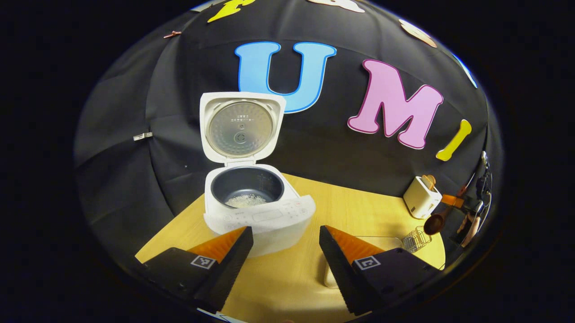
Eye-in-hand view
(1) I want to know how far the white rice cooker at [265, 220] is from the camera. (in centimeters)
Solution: 23.3 cm
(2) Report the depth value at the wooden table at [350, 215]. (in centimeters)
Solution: 49.4 cm
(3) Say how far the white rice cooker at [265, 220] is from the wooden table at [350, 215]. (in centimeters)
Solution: 40.1 cm
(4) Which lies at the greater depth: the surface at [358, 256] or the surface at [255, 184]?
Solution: the surface at [255, 184]
